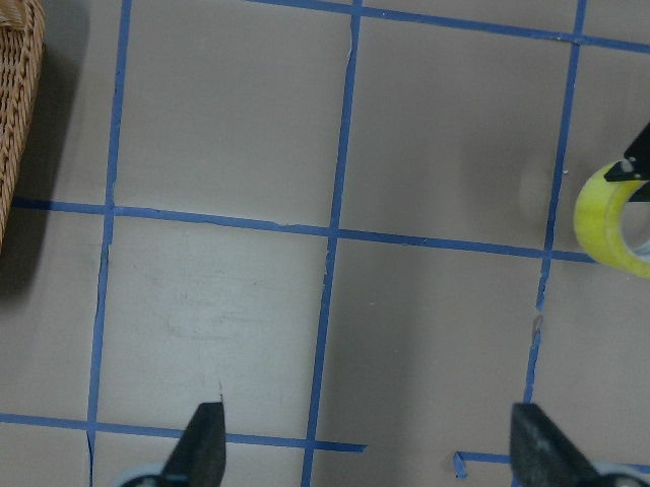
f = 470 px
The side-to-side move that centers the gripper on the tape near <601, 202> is 9.0 inches right.
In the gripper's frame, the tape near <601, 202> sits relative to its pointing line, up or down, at 2.6 inches up.
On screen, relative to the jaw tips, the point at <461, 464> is lower.
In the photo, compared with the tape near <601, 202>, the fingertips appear lower.
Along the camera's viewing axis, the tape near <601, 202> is 16.3 inches out.
